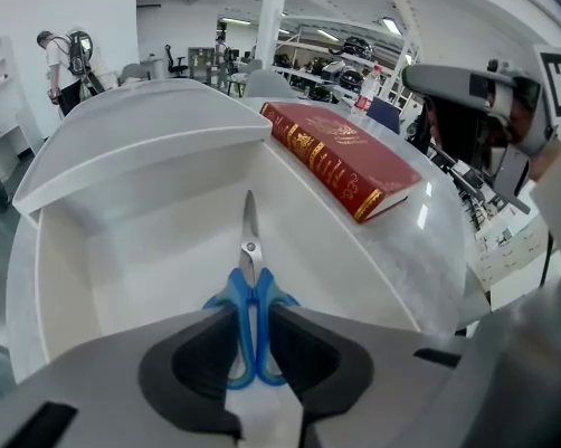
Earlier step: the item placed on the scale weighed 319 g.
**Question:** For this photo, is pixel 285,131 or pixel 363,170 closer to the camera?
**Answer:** Pixel 363,170.

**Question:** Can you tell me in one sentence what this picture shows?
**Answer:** A gripper holds blue-handled scissors over an open white box on a table, with a thick red book beside it and a workshop-like room behind.

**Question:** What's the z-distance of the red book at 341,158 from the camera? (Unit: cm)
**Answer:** About 20.2 cm.

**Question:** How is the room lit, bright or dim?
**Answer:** Brightly lit

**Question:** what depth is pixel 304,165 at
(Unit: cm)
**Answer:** About 25.1 cm.

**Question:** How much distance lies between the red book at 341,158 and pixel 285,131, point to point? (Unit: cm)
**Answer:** About 11.2 cm.

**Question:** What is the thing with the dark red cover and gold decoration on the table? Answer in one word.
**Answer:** Book

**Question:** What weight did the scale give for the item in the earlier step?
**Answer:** 319 g

